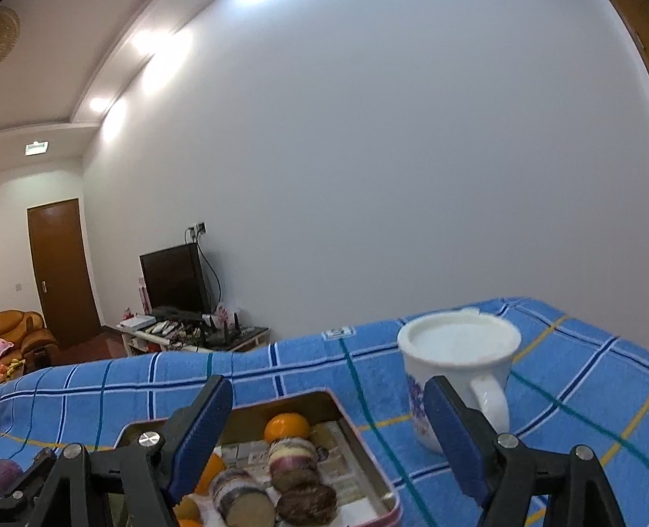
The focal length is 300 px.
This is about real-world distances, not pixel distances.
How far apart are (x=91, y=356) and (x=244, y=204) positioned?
2.919 m

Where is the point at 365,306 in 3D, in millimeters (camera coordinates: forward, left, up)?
(1279, -182, -187)

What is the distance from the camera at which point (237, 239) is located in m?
1.616

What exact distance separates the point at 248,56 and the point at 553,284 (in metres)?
1.887

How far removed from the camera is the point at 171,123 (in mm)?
1821

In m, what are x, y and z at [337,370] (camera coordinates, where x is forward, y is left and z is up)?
(0.291, -0.014, -0.110)

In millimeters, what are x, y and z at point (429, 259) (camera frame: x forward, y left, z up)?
(1101, -406, 22)

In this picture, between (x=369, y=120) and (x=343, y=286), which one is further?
(x=343, y=286)

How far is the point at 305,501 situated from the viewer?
13.7cm

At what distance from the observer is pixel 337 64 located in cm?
114.0

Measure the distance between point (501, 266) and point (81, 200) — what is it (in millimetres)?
4999

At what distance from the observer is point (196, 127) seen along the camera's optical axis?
167.2 centimetres

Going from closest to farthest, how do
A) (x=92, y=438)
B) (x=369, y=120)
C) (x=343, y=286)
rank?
1. (x=92, y=438)
2. (x=369, y=120)
3. (x=343, y=286)

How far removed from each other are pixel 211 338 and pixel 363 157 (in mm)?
1145

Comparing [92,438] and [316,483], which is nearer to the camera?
[316,483]

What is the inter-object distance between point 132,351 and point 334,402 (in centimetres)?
256.6

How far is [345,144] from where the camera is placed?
1203 mm

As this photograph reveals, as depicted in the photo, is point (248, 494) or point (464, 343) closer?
point (248, 494)

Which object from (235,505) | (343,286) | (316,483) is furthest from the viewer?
(343,286)

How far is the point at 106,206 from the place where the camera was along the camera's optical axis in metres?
2.696

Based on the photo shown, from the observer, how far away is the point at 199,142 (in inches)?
65.90

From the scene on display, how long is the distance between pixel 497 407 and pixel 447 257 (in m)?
0.991

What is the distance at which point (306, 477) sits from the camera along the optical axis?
0.162 meters
